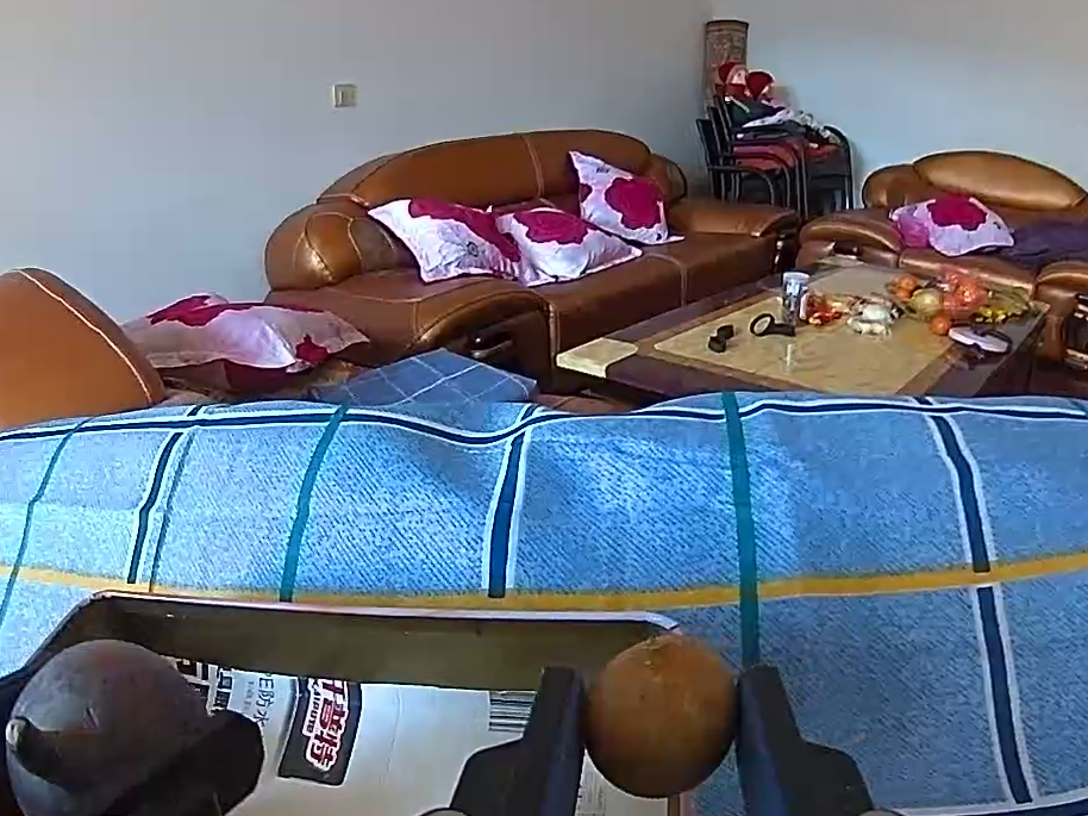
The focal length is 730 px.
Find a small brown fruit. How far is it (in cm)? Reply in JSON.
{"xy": [660, 718], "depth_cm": 10.9}
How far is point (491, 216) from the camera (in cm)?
228.0
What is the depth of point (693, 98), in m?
3.791
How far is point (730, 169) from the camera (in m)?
3.555
